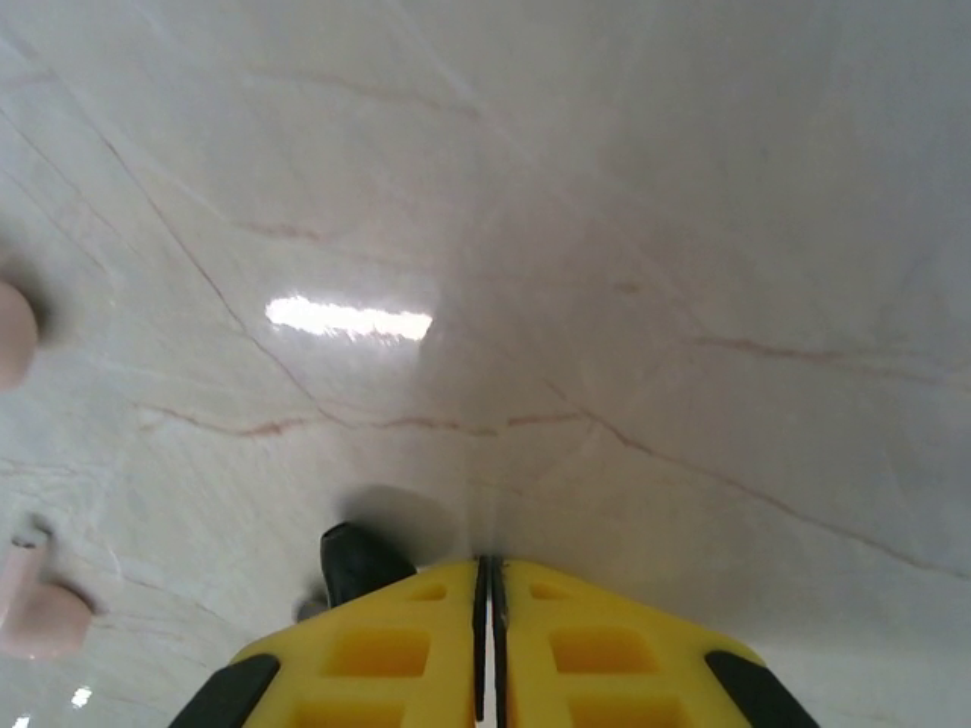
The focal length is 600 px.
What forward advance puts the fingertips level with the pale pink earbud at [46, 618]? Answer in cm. 1.9 centimetres.
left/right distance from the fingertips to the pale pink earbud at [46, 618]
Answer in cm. Left: 9.1 centimetres.
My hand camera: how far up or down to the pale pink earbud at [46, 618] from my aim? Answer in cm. Down: 2.9 centimetres.
